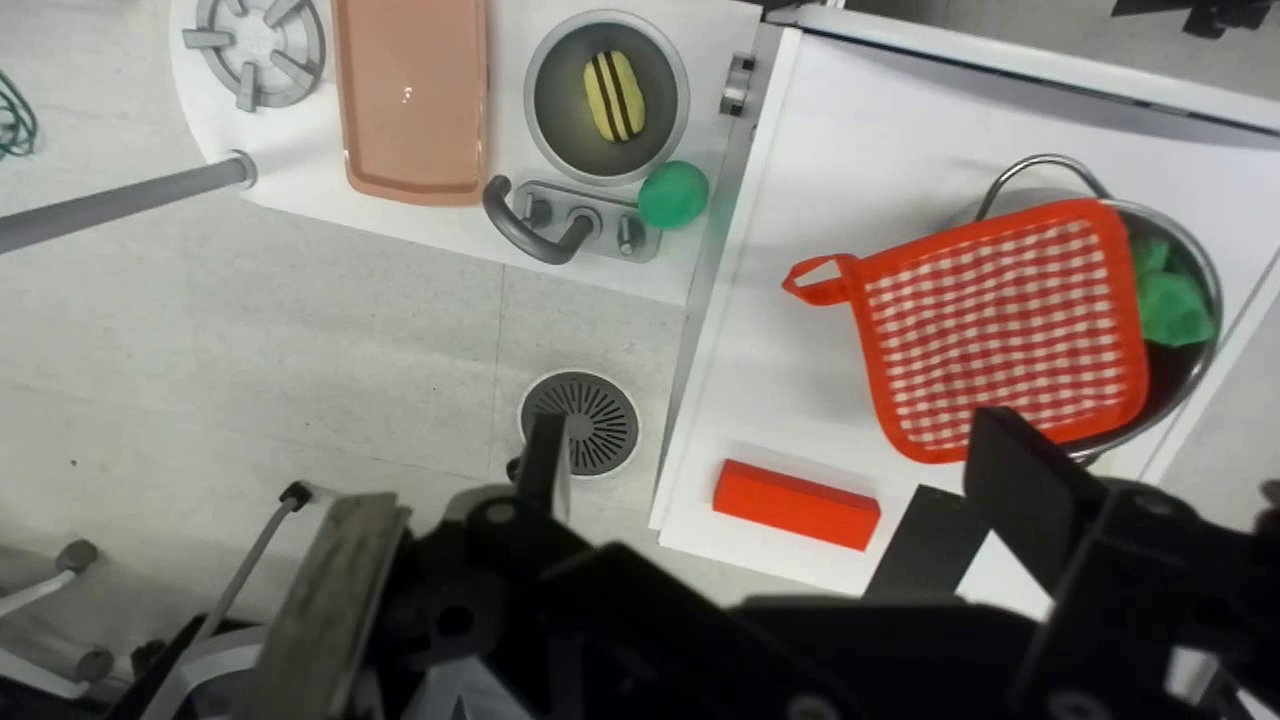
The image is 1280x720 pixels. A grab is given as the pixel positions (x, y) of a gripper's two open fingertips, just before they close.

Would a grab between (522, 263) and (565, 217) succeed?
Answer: Yes

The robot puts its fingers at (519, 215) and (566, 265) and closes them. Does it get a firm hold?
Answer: No

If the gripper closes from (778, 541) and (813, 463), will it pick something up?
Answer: Yes

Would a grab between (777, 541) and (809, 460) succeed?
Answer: Yes

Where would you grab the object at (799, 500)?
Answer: [[781, 535], [806, 467]]

